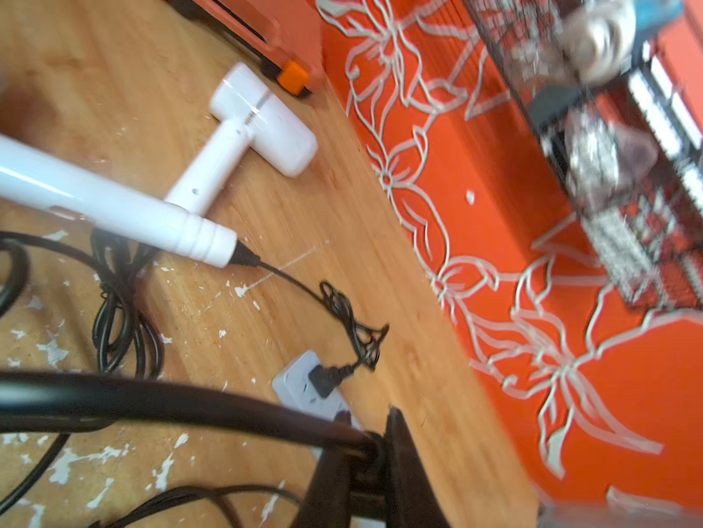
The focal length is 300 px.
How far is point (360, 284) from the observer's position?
0.43m

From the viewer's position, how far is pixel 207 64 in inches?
15.17

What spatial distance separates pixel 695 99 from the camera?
297mm

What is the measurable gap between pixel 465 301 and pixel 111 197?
0.58 metres

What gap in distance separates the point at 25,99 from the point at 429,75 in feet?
1.76

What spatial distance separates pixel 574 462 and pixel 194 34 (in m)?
0.92

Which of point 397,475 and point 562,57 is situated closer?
point 397,475

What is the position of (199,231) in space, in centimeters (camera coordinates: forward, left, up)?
(24.6, 12.2, 2.5)

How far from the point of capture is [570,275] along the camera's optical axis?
488 mm

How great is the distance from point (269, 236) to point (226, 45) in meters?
0.28

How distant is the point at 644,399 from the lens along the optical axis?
1.537 feet

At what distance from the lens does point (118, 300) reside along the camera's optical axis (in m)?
0.23

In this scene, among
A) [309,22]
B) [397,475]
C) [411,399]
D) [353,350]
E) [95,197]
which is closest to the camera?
[397,475]

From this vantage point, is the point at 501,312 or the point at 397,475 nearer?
the point at 397,475

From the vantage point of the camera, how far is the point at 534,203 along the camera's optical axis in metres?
0.49

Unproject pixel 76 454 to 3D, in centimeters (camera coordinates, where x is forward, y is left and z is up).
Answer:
(19.5, 16.8, -11.0)

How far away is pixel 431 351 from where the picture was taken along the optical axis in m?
0.50

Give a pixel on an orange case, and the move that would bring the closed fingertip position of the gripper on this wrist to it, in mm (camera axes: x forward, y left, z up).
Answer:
(294, 78), offset (369, 94, 319)
